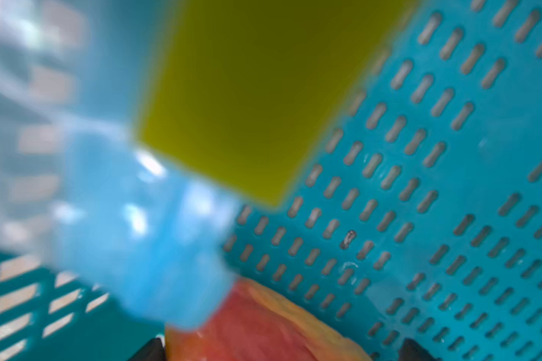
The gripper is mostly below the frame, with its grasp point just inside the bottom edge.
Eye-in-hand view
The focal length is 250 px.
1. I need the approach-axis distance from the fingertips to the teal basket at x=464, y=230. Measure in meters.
Approx. 0.029 meters.
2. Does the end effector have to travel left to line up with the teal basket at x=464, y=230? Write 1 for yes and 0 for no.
0
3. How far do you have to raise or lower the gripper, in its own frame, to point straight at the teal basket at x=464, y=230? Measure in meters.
Up: 0.035 meters.
